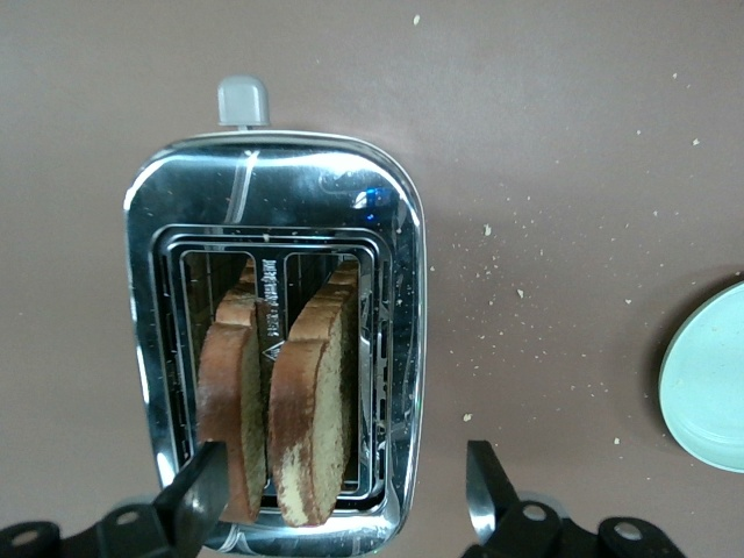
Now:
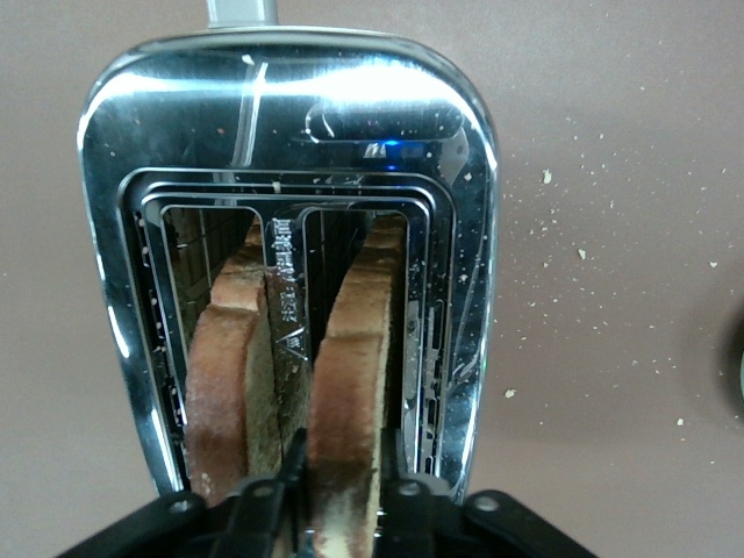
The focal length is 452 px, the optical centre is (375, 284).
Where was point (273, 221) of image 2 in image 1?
[263, 261]
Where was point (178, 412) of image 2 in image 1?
[183, 412]
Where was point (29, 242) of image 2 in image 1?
[46, 285]
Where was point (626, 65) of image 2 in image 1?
[542, 144]
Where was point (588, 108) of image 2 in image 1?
[516, 176]
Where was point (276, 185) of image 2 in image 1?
[265, 236]
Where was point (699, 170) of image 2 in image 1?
[608, 225]
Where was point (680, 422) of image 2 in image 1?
[617, 441]
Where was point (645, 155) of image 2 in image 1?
[565, 213]
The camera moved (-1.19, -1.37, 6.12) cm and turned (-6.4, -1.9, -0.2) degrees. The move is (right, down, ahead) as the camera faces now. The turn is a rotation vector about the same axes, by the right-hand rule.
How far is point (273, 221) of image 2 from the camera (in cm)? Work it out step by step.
Match in image 1: (263, 261)
Lens distortion: small
Without the rotation = (263, 261) rotated by (6.4, 1.9, 0.2) degrees = (278, 210)
Parallax in y = 210 − 221 = -11 px
Pixels from centre = 210 − 284 = -74 px
Depth = (focal length × move down − pixels from centre × move ahead) ÷ parallax = (452 × (-1.37) − (-74) × 6.12) ÷ (-11) = (-619.24 − (-452.88)) ÷ (-11) = -166.36 ÷ (-11) = 15.1 cm
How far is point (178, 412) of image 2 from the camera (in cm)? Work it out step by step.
Match in image 1: (183, 412)
Lens distortion: small
Without the rotation = (183, 412) rotated by (6.4, 1.9, 0.2) degrees = (205, 357)
Parallax in y = 357 − 412 = -55 px
Pixels from centre = 357 − 284 = 73 px
Depth = (focal length × move down − pixels from centre × move ahead) ÷ parallax = (452 × (-1.37) − 73 × 6.12) ÷ (-55) = (-619.24 − 446.76) ÷ (-55) = -1066 ÷ (-55) = 19.4 cm
